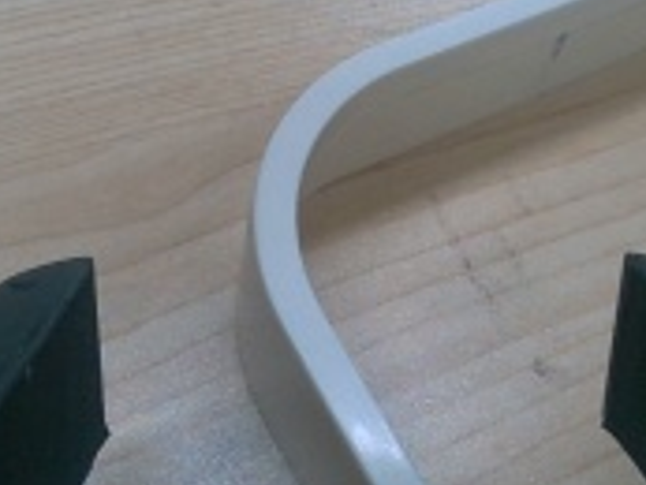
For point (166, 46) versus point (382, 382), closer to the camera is point (382, 382).
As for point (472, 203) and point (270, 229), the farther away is point (472, 203).
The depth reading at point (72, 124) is 0.157 meters.
